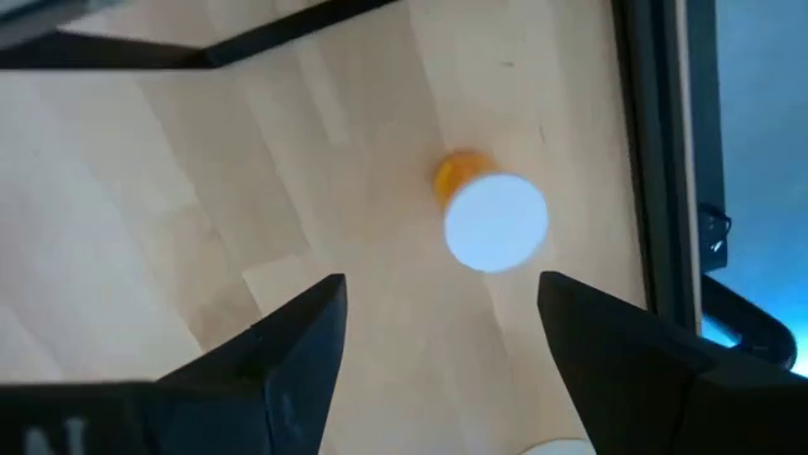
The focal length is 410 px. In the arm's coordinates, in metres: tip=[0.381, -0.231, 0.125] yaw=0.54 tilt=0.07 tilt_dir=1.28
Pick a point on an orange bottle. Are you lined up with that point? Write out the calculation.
Orange bottle: at (486, 216)
Where the gripper would land: (405, 192)
Error right in the image ≈ 0.030 m
Error up in the image ≈ 0.003 m
Image right, in the arm's axes = (cos(yaw), sin(yaw)) = (cos(0.54), sin(0.54)) = (0.858, 0.514)
Image up, in the arm's axes = (-sin(yaw), cos(yaw)) = (-0.514, 0.858)
Move = error right × image right + error up × image up = 0.030 × (0.858, 0.514) + 0.003 × (-0.514, 0.858) = (0.024, 0.018) m
New position = tip + move = (0.381, -0.231) + (0.024, 0.018) = (0.405, -0.213) m
Length of the move = √(0.024² + 0.018²) = 0.030 m
Lined up (within 0.02 m)? 0.030 ≥ 0.02, so no
